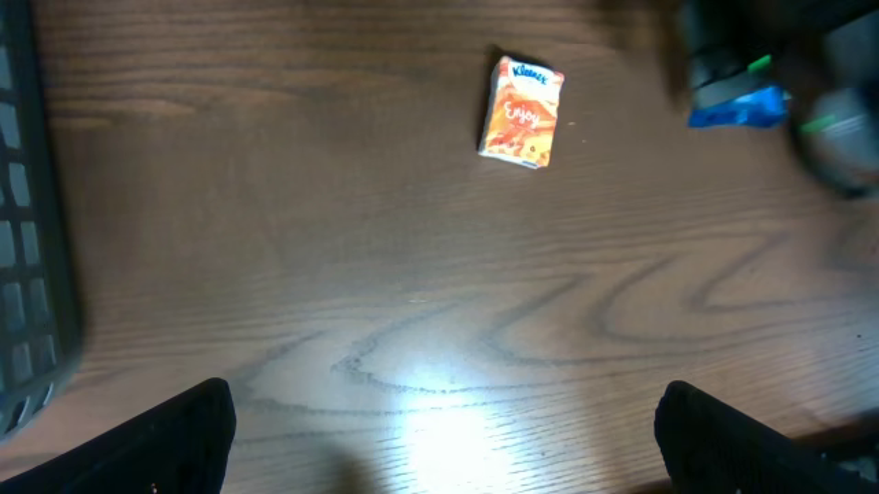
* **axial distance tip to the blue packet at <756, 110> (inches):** 9.6
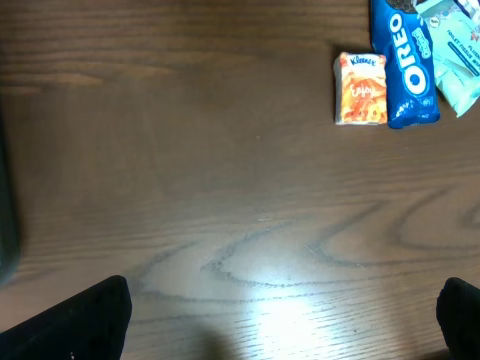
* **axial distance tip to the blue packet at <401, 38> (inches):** 11.9
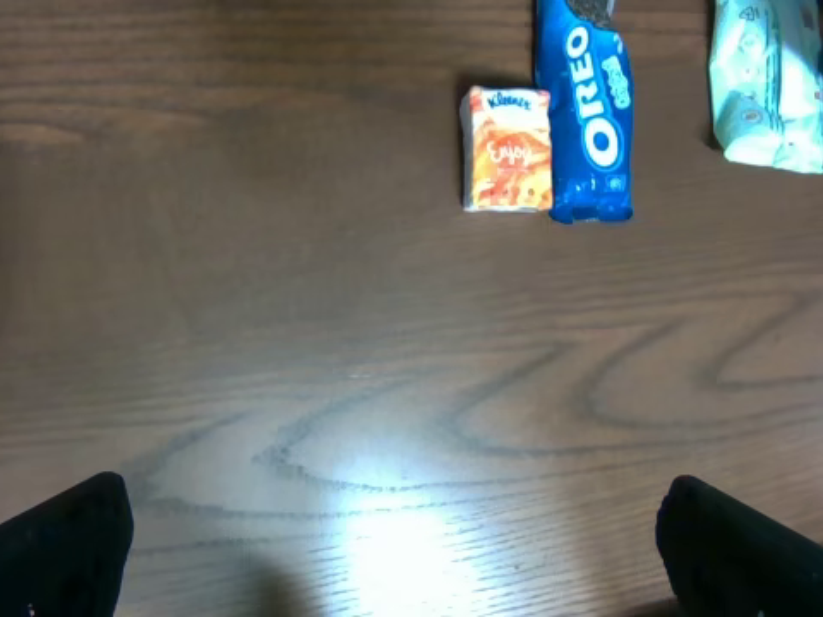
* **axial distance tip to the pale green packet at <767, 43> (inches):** 13.7
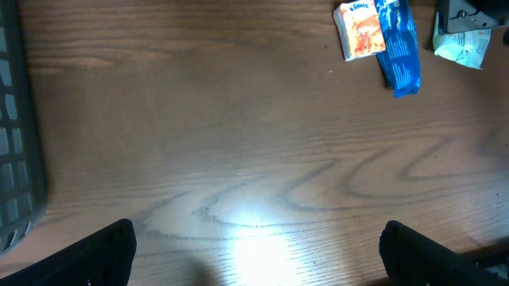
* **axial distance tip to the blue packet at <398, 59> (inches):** 12.2
